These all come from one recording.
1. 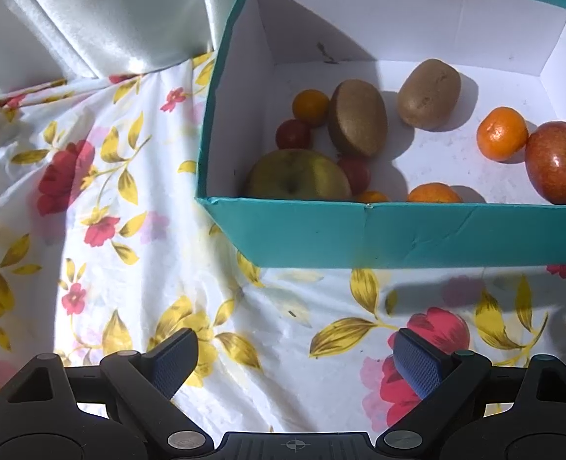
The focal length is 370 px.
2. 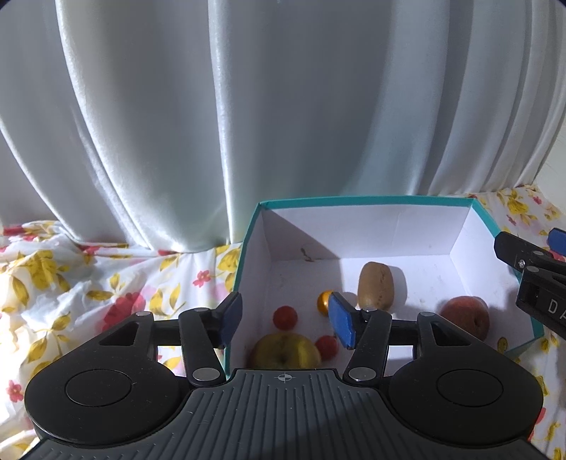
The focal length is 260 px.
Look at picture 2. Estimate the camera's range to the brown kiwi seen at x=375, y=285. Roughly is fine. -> 29 cm
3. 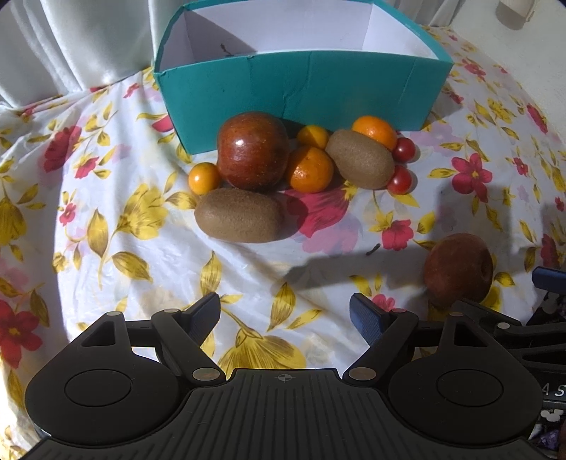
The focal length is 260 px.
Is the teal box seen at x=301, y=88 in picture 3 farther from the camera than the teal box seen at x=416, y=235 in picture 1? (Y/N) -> Y
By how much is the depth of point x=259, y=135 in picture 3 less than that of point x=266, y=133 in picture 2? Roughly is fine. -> 10 cm
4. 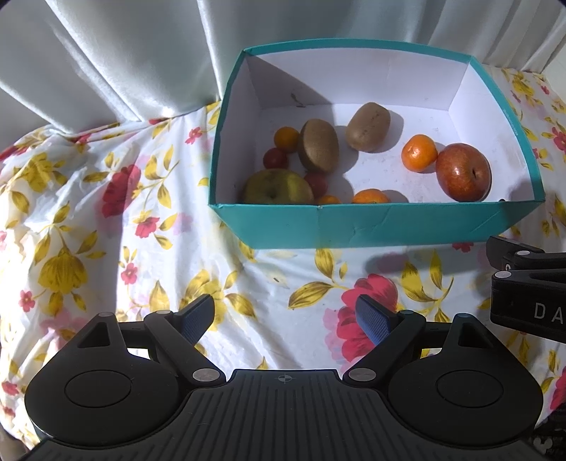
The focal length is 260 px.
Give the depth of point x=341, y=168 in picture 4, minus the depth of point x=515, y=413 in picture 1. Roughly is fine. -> 24 cm
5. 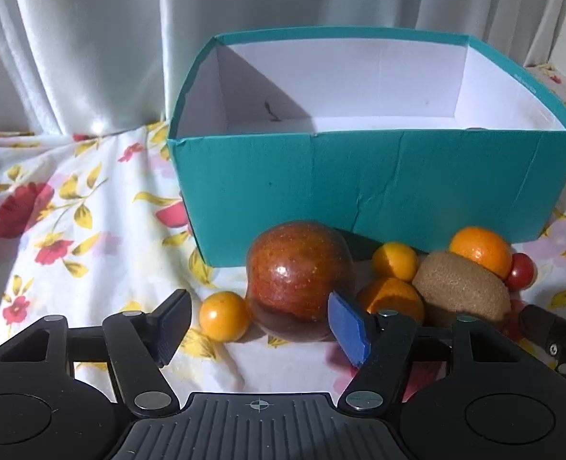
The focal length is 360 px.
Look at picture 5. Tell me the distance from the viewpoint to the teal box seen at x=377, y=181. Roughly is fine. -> 20 cm
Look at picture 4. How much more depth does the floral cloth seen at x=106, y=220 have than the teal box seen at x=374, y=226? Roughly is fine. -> 12 cm
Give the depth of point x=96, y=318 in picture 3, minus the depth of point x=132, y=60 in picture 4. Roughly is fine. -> -4 cm
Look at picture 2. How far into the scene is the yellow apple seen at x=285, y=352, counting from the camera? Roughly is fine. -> 23 cm
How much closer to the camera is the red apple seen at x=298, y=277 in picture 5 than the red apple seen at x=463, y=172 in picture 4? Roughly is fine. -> 4 cm
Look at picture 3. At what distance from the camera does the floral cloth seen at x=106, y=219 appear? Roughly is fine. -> 23 cm
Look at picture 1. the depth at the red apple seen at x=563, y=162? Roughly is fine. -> 20 cm
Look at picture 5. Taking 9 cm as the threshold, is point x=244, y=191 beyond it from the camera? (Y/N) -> Y
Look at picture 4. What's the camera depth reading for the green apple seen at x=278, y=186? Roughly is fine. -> 24 cm
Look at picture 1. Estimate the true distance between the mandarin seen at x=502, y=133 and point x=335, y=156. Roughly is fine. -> 13 cm
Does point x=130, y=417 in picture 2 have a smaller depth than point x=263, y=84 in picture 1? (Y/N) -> Y
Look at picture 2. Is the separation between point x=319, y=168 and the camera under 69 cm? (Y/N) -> Y
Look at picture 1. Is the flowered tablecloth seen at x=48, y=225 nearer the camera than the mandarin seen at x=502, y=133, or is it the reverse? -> The mandarin
